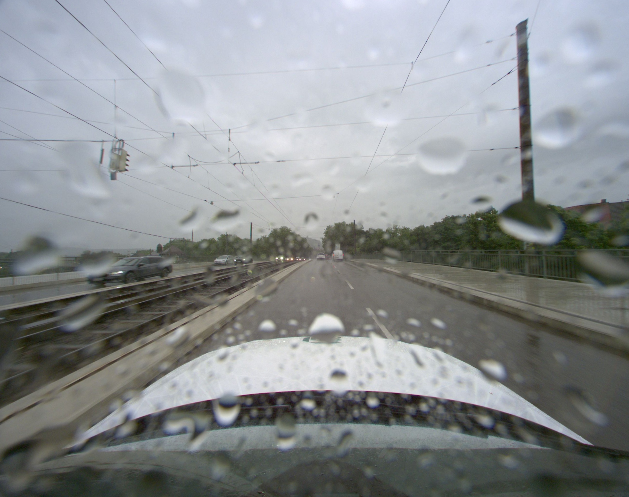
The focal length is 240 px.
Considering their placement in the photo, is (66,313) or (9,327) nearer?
(9,327)

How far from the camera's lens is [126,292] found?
9.31m

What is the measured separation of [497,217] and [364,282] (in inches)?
1976

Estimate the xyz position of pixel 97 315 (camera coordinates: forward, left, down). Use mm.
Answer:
(5630, 5286, 1615)

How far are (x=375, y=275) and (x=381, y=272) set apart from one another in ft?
4.87

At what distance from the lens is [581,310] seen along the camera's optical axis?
16.1 ft

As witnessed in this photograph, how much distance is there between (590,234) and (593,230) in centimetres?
51

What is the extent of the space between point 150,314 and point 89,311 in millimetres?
1346

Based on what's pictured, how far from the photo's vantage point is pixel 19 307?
6.68m

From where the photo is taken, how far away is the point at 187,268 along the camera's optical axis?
27678mm

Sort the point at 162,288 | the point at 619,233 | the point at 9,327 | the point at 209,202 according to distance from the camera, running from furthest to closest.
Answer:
the point at 619,233, the point at 209,202, the point at 162,288, the point at 9,327

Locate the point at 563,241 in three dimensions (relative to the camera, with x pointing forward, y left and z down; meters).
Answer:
(27.73, -28.81, -0.65)

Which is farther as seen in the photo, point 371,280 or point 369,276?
point 369,276

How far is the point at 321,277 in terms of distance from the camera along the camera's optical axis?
1348 centimetres

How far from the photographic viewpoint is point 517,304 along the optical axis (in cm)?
568

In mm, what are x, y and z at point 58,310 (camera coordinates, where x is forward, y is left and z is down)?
(5758, 6374, 1532)

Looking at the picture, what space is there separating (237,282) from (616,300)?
1277 centimetres

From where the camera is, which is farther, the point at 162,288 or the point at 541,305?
the point at 162,288

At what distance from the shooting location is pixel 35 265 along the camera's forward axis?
16795 millimetres

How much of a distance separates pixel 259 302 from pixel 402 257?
75.5 feet

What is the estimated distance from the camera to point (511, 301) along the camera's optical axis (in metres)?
5.93

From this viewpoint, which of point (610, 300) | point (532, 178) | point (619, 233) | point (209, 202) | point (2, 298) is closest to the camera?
point (610, 300)

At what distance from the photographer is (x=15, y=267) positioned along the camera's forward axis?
15709mm
